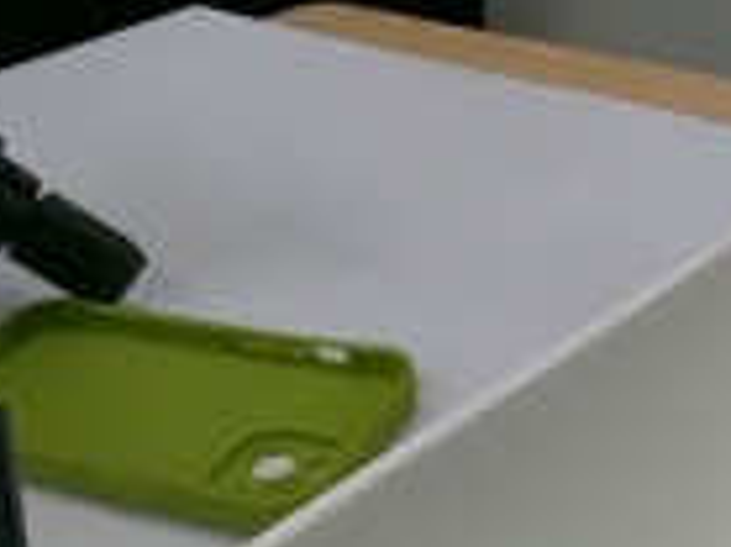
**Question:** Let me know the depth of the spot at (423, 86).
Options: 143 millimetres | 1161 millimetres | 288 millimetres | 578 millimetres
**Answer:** 578 millimetres

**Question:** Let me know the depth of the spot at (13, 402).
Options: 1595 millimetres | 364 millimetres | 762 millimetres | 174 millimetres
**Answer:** 364 millimetres

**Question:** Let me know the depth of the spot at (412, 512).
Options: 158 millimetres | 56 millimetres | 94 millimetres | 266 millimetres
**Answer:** 158 millimetres

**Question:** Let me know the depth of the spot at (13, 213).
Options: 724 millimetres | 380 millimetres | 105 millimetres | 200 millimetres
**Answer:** 380 millimetres

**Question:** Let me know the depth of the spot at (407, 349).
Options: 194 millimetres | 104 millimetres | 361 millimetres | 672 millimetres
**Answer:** 361 millimetres

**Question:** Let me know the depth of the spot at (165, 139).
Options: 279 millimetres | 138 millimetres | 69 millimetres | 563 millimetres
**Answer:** 563 millimetres

